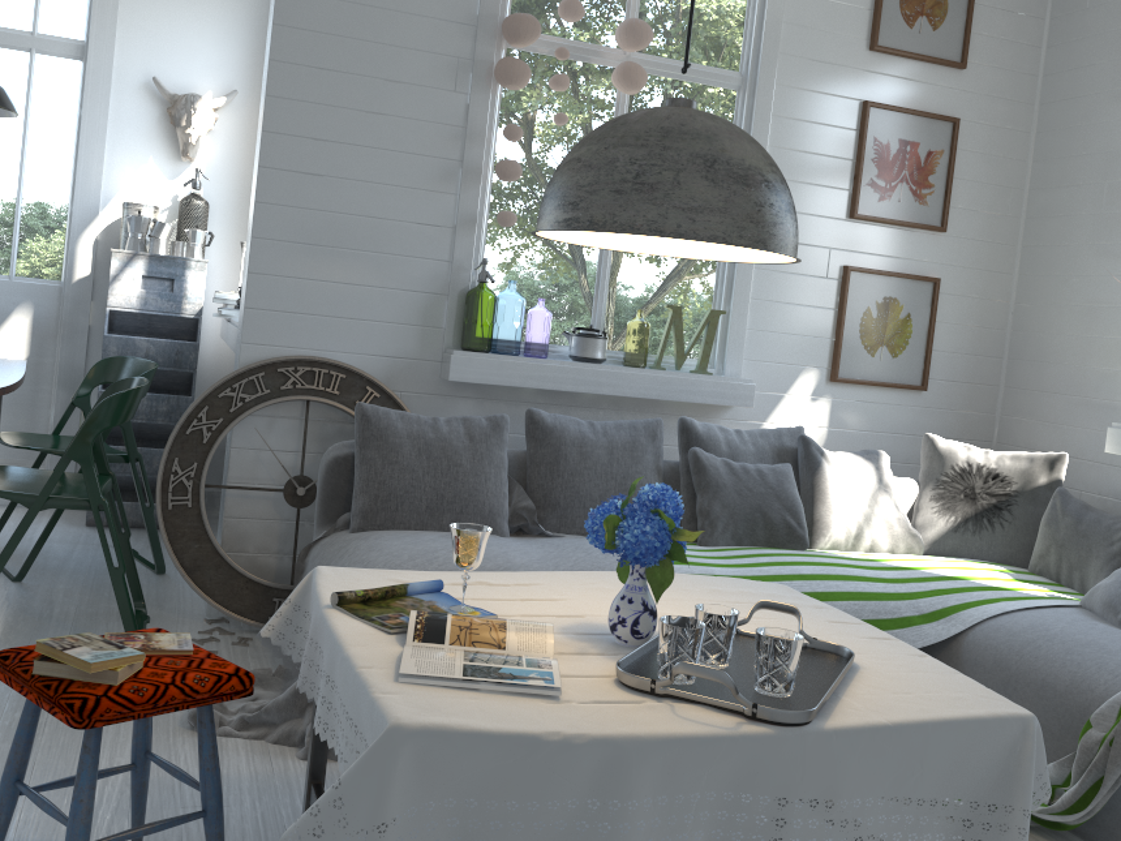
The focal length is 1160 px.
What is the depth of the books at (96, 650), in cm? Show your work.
Opposite edges: (36, 643), (144, 658)
Actual size ~ 23.0 cm
Size in pixels = sqrt((144 - 36)**2 + (658 - 643)**2) = 109 px
Depth = focal length * actual size / size in pixels = 1160 * 23.0 / 109 = 244.8 cm
